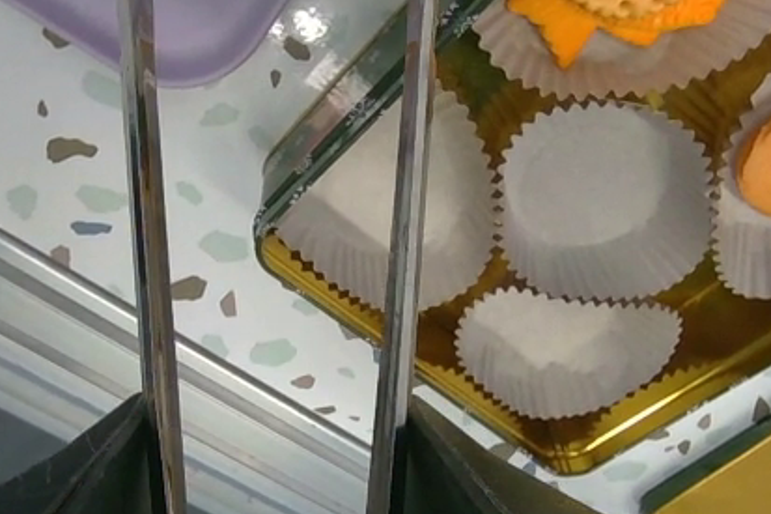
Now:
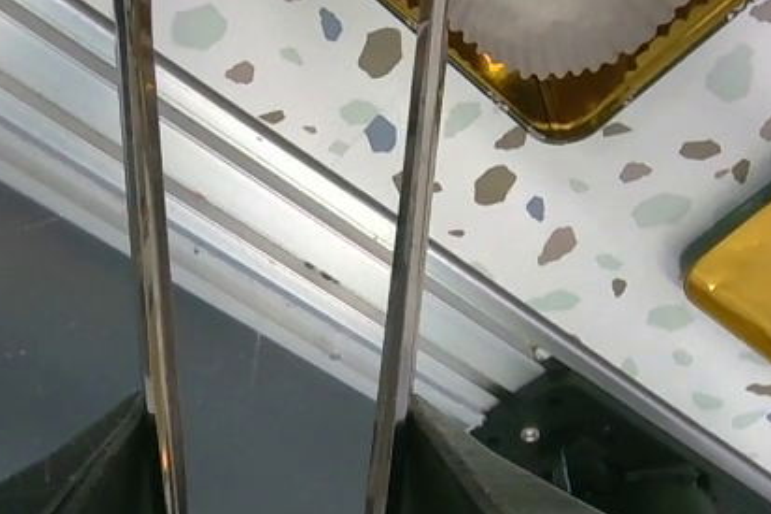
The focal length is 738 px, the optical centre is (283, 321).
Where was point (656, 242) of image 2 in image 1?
[619, 490]
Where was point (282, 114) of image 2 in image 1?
[334, 408]
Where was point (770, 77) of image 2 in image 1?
hidden
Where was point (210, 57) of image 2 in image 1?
[279, 371]
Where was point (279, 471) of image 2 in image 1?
out of view
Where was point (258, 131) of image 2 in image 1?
[313, 420]
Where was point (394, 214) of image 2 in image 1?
hidden
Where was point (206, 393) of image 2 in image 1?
out of view
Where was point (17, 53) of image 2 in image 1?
[117, 365]
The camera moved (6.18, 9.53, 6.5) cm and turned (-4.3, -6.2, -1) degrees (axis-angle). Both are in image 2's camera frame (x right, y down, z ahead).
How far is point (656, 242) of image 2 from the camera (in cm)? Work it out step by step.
Match in image 1: (619, 490)
Lens distortion: small
Without the rotation = (619, 490) rotated by (4.3, 6.2, 1) degrees = (712, 447)
Shift in y = 447 − 242 = 205 px
Pixels from centre = 447 − 321 = 126 px
Depth = (focal length × move down − pixels from centre × move ahead) / shift = (738 × 9.53 − 126 × 6.5) / 205 = (7033.14 − 819) / 205 = 6214.14 / 205 = 30.3 cm
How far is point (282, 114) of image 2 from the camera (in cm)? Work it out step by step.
Match in image 1: (334, 408)
Lens distortion: small
Without the rotation = (334, 408) rotated by (4.3, 6.2, 1) degrees = (414, 355)
Shift in y = 355 − 114 = 241 px
Pixels from centre = 355 − 321 = 34 px
Depth = (focal length × move down − pixels from centre × move ahead) / shift = (738 × 9.53 − 34 × 6.5) / 241 = (7033.14 − 221) / 241 = 6812.14 / 241 = 28.3 cm
